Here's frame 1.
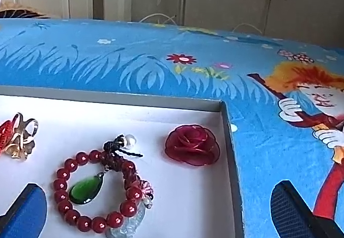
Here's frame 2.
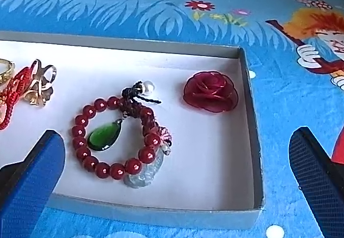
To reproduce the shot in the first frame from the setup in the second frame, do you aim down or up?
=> up
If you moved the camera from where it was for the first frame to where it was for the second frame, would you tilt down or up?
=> down
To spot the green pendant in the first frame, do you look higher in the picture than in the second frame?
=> no
